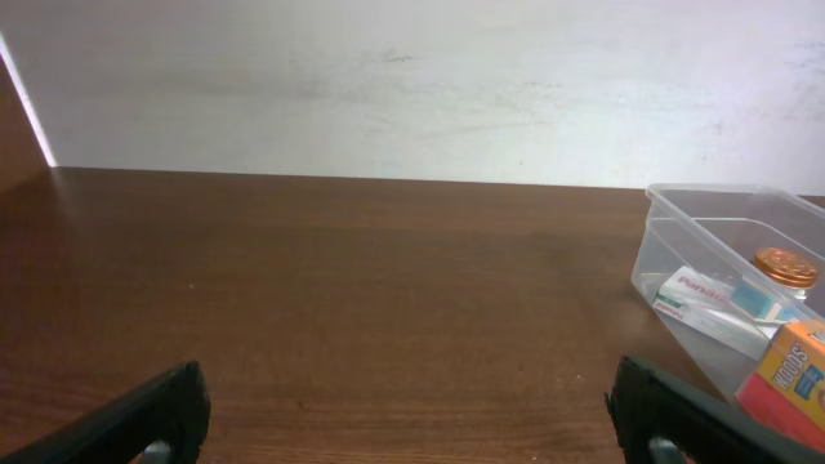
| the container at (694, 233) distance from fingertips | 330mm |
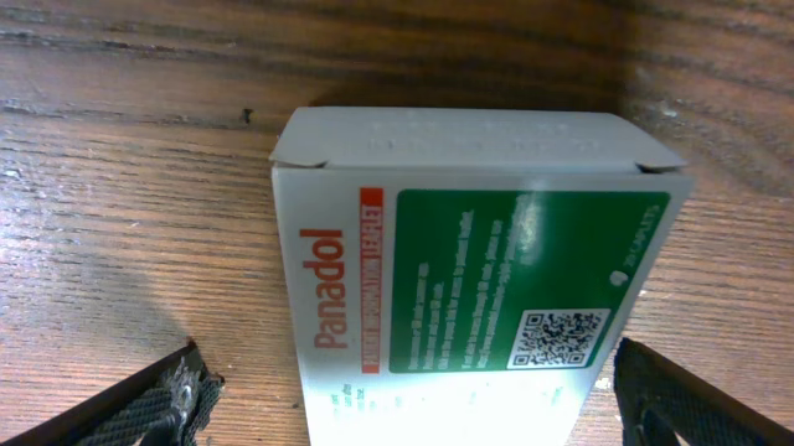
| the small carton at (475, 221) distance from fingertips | 58mm |
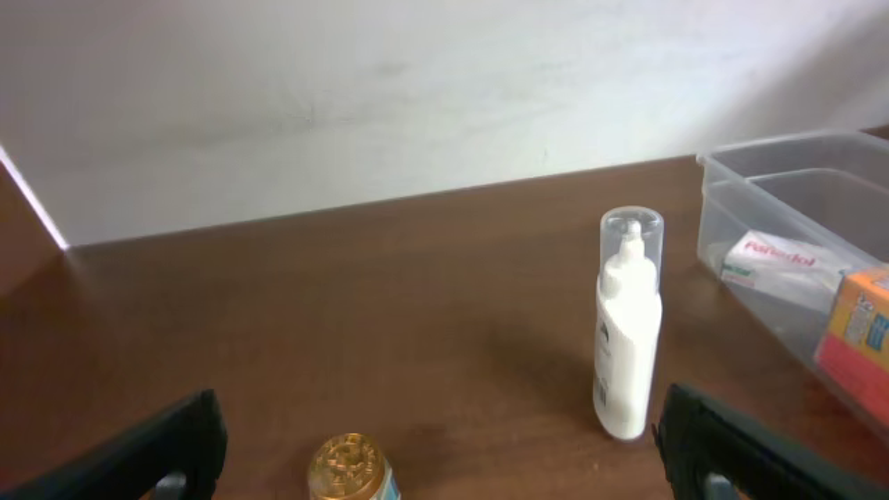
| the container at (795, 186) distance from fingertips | 445mm |
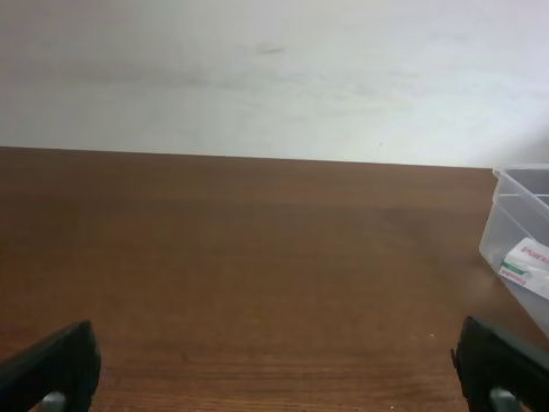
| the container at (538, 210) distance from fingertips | 327mm |
